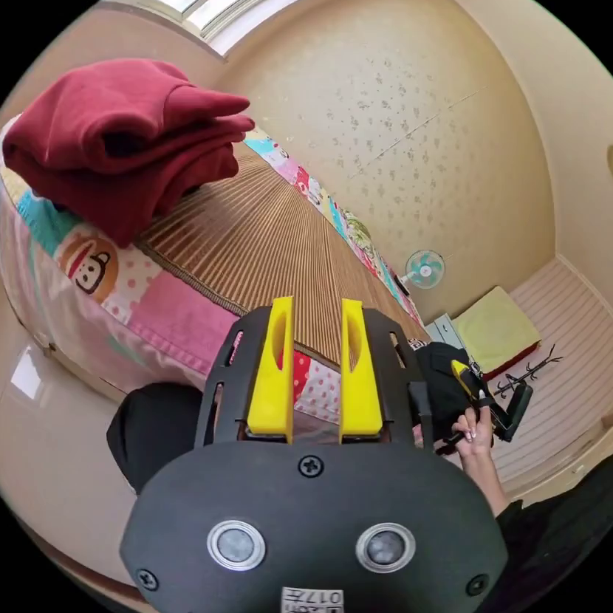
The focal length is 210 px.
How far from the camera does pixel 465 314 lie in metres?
2.604

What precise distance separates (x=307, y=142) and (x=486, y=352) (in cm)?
324.8

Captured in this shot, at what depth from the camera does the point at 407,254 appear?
7.205 feet

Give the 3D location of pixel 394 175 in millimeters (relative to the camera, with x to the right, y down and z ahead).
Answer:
(828, -1275, 1666)

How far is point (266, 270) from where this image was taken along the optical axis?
413 mm

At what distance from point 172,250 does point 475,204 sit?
277.5 cm

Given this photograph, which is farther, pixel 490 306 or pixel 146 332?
pixel 490 306

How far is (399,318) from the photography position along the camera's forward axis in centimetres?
121.0

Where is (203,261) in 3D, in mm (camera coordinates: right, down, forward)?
(-163, -71, 304)

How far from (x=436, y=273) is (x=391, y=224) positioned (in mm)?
713

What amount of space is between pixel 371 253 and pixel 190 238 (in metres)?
1.723

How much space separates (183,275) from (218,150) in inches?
8.25

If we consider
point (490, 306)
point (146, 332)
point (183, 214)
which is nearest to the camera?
point (146, 332)

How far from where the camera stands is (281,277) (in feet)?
1.460

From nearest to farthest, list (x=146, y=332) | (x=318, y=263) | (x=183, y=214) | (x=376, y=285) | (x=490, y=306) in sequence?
(x=146, y=332)
(x=183, y=214)
(x=318, y=263)
(x=376, y=285)
(x=490, y=306)

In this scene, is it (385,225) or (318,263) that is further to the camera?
(385,225)

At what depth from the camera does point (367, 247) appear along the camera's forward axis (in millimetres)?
1703

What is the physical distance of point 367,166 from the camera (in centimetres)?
164.9

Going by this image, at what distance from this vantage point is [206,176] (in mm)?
273

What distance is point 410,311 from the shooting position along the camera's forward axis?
5.612 ft

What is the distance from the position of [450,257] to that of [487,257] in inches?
25.50

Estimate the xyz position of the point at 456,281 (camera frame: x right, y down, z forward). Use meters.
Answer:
(2.058, -0.342, 2.384)
